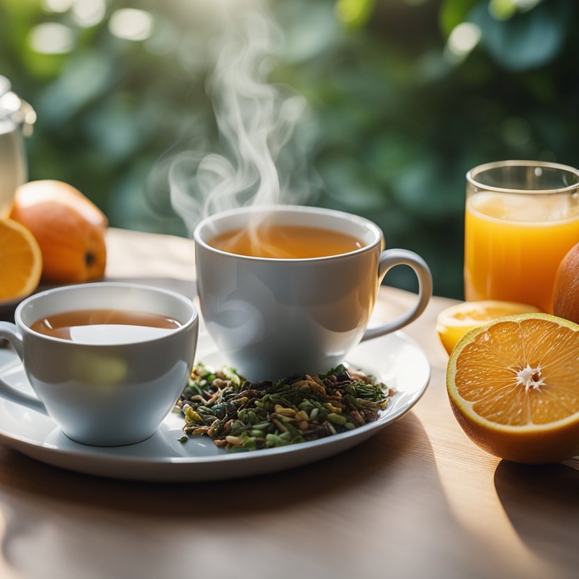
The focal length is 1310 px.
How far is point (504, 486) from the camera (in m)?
0.674
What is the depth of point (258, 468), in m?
0.664
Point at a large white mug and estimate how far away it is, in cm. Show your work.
Pixel: (296, 292)
Endpoints: (201, 300), (431, 282)
Size in pixels = √((431 − 201)² + (300 − 282)²) = 231 px
Physical size ≈ 13.1 cm
Distance = focal length × physical size ÷ size in pixels = 1310 × 13.1 ÷ 231 = 74.3 cm
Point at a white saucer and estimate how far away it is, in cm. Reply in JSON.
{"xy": [167, 443], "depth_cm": 69.4}
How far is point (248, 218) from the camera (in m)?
0.815
